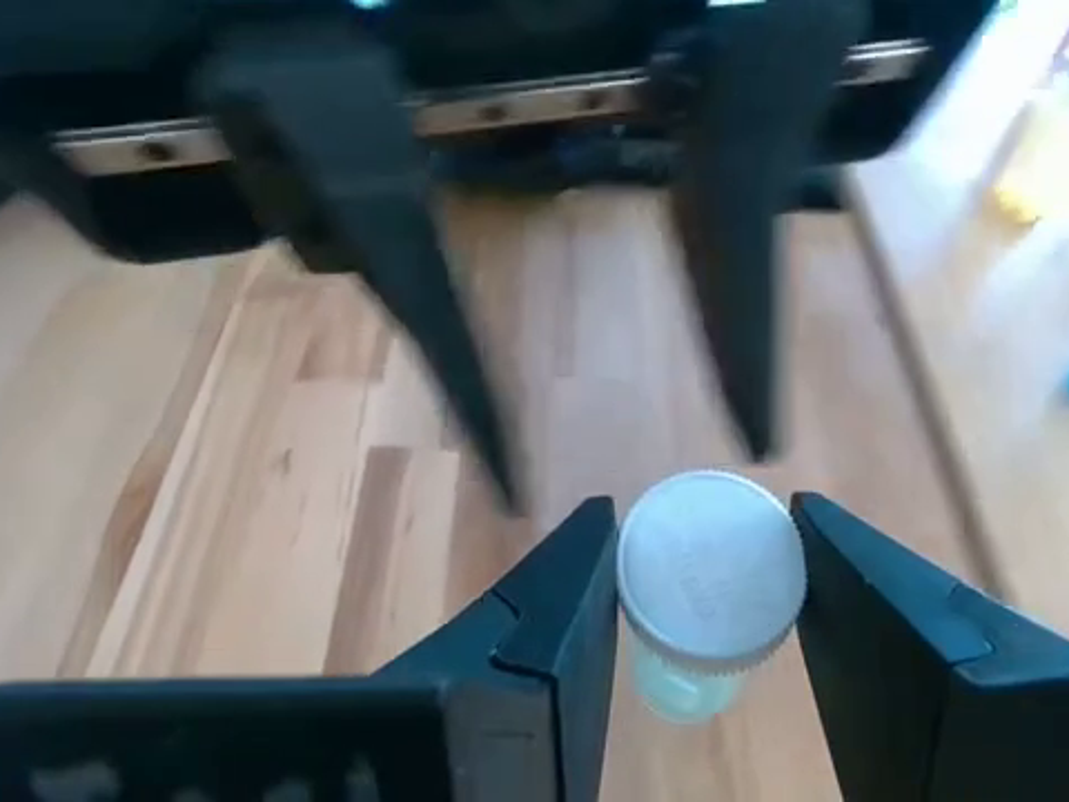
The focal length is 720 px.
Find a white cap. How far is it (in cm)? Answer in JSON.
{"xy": [709, 566], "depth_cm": 9.5}
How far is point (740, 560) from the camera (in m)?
0.095
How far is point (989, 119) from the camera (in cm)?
32.9
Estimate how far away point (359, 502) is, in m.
0.333
